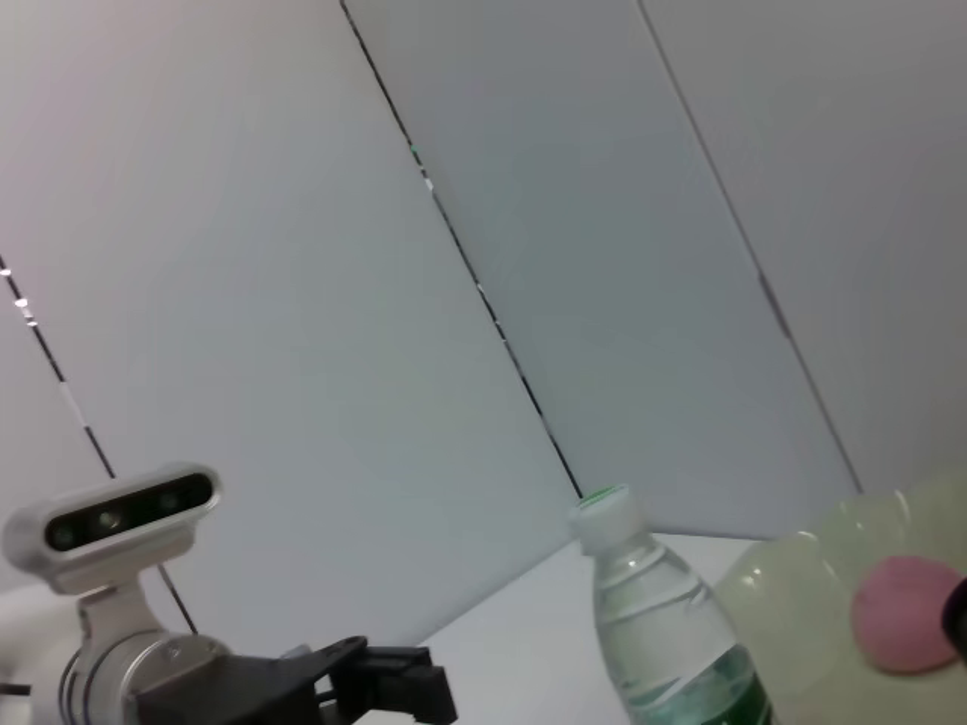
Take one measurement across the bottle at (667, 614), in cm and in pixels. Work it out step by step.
Physical size ≈ 5.4 cm
Opposite edges: (600, 645), (713, 594)
Size in pixels = √((713 − 600)² + (645 − 594)²) = 124 px
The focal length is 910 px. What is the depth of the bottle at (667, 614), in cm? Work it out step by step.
Distance = focal length × physical size / size in pixels = 910 × 5.4 / 124 = 39.6 cm
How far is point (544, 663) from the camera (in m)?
0.720
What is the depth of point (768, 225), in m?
0.594
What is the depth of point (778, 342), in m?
0.633
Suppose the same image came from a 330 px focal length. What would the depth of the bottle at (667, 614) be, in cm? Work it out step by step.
Distance = focal length × physical size / size in pixels = 330 × 5.4 / 124 = 14.4 cm
